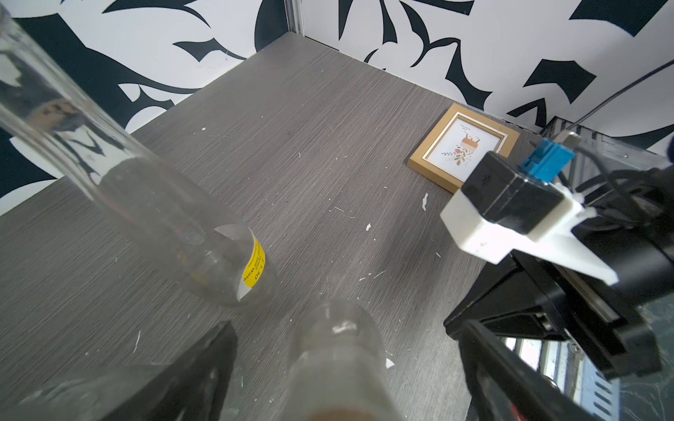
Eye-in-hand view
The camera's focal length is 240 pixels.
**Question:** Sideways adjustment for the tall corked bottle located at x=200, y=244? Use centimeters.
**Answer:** For the fingers to line up with the tall corked bottle located at x=200, y=244, the hand should shift 10.8 cm to the left.

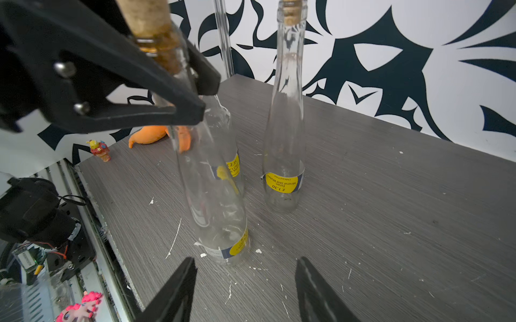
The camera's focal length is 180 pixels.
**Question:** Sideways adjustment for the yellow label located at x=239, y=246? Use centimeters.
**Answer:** For the fingers to line up with the yellow label located at x=239, y=246, the hand should shift 1.4 cm to the left.

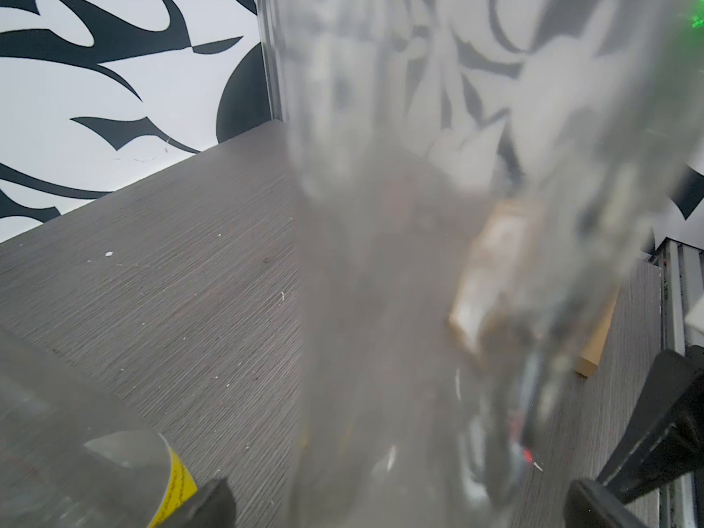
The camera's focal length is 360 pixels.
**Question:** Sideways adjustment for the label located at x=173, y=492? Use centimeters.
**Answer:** For the fingers to line up with the label located at x=173, y=492, the hand should shift 9.8 cm to the left.

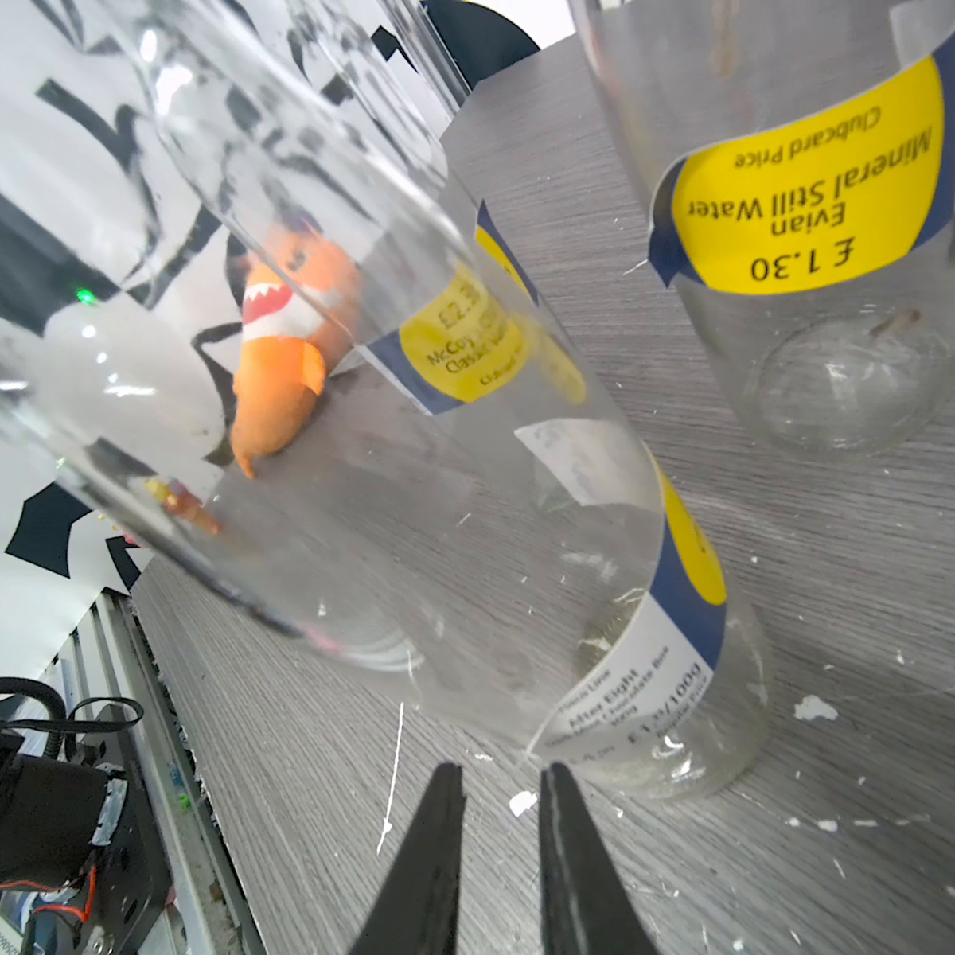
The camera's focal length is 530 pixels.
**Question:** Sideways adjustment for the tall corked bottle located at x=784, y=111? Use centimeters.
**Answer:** For the fingers to line up with the tall corked bottle located at x=784, y=111, the hand should shift 4.9 cm to the right.

